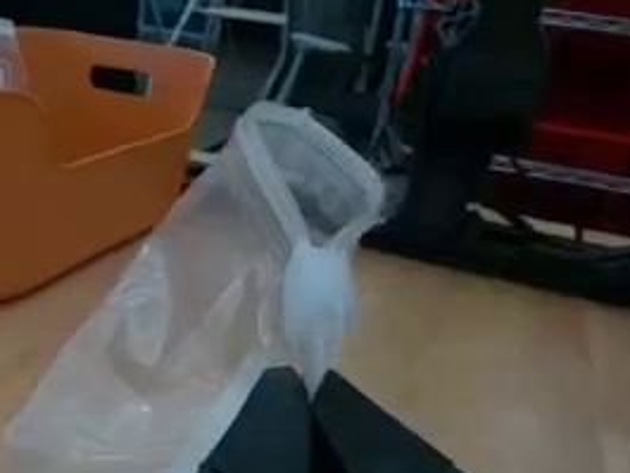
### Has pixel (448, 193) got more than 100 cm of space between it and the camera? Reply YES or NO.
NO

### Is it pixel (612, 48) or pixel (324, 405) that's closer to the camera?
pixel (324, 405)

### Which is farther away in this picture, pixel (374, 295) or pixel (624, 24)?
pixel (624, 24)

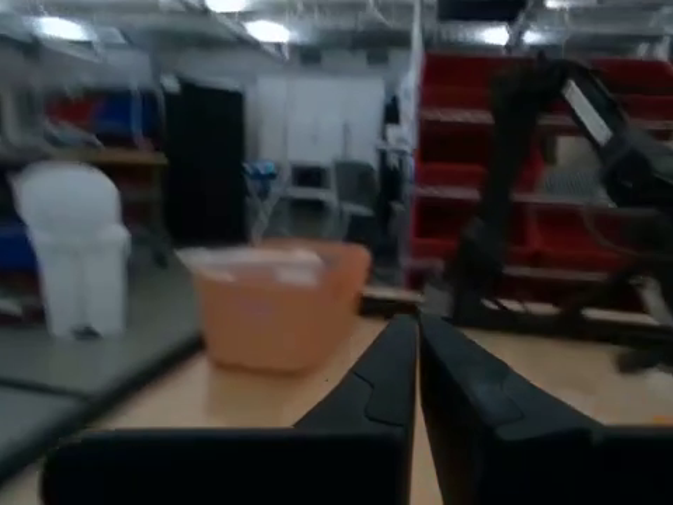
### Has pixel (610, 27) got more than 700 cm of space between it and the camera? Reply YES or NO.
NO

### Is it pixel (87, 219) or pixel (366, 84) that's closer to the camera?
pixel (87, 219)

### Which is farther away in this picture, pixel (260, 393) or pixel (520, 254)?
pixel (520, 254)

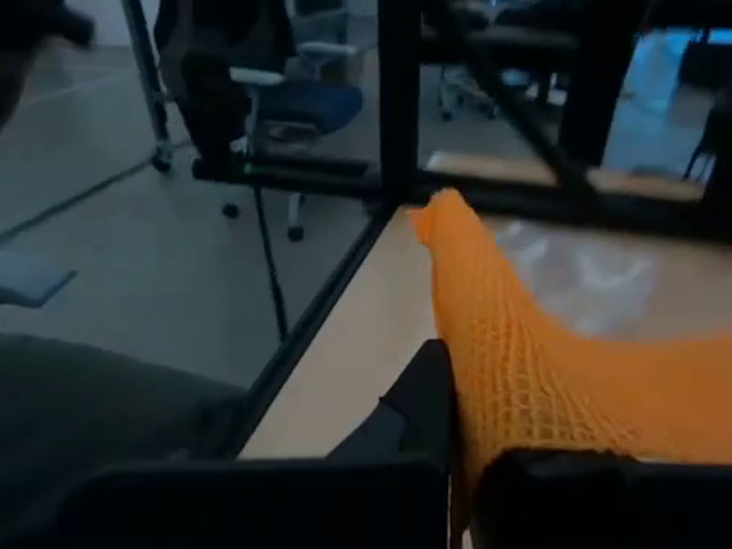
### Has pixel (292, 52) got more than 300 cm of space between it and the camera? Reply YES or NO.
NO

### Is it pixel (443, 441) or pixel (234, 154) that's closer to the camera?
pixel (443, 441)

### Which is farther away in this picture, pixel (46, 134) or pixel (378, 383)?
pixel (46, 134)

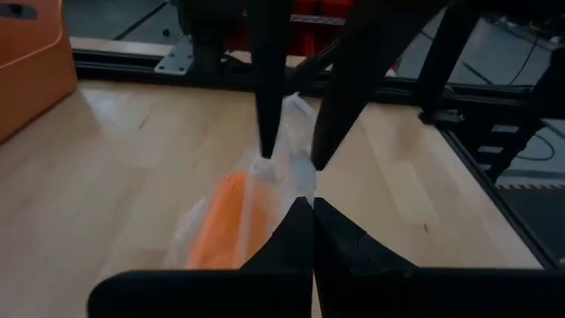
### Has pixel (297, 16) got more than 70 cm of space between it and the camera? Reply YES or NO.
YES

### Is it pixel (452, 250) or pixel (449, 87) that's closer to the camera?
pixel (452, 250)

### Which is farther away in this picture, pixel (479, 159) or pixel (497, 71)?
pixel (497, 71)

